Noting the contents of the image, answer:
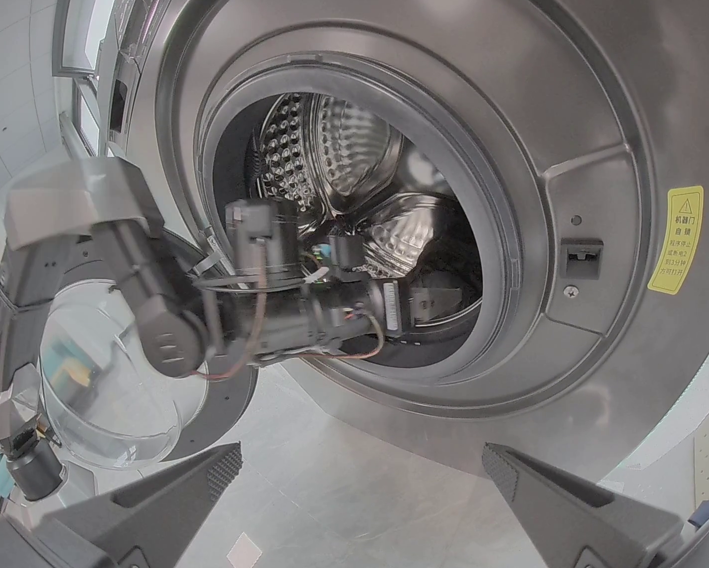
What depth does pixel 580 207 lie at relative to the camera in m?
0.094

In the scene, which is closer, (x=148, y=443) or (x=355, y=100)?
(x=355, y=100)

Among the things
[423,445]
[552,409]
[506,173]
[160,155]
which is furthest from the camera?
[423,445]

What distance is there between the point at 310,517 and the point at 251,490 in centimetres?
20.6

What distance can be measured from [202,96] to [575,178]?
25.7 cm

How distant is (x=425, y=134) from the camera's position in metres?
0.114

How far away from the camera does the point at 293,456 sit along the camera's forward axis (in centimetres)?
57.5

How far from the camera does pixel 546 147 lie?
0.090 metres

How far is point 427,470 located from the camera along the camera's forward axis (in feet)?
1.407

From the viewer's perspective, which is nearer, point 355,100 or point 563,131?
point 563,131

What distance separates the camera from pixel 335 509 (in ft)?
1.389

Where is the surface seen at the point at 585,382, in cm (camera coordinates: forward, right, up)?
(13.6, 16.5, -6.5)

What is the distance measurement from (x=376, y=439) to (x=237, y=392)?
1.109 ft

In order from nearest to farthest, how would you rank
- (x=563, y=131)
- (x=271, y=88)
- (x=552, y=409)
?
1. (x=563, y=131)
2. (x=271, y=88)
3. (x=552, y=409)

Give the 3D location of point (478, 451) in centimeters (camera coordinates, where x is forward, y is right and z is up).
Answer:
(29.9, 17.8, -23.3)

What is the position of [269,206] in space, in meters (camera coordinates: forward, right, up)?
(0.202, -0.068, 0.063)

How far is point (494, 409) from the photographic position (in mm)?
220

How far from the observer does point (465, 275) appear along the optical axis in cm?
41.8

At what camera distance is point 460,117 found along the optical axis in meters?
0.104

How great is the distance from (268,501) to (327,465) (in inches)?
7.18

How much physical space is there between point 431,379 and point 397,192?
0.341 m

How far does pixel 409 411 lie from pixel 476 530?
0.283 meters

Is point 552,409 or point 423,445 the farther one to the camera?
point 423,445
